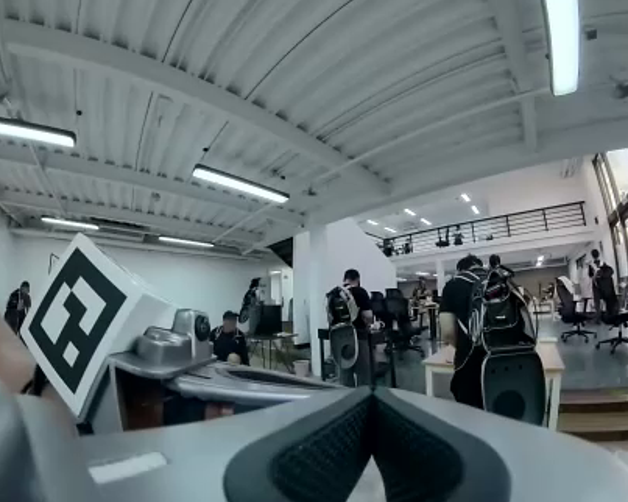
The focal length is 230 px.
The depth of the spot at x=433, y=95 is 1.59 m.
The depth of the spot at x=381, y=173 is 2.93 m.
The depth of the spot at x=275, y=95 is 1.82 m.
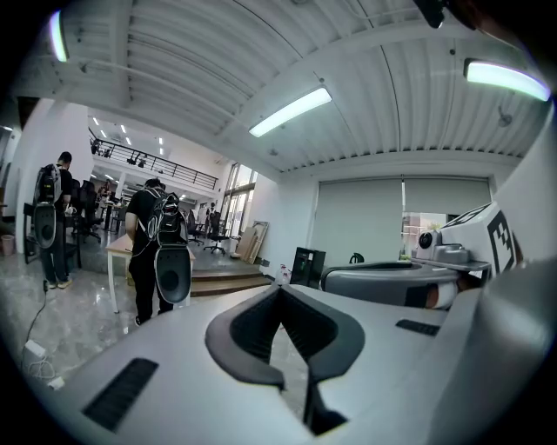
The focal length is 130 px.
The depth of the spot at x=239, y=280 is 2.57 m.
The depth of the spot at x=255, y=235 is 3.75 m.
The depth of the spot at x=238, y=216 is 5.41 m.
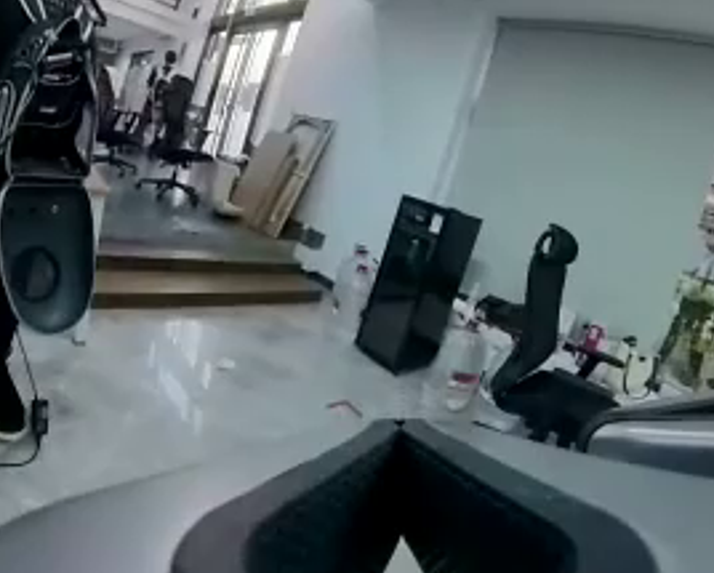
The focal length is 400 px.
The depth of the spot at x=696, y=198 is 1.87 m.
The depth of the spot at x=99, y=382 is 1.59 m.
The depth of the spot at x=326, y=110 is 3.62 m.
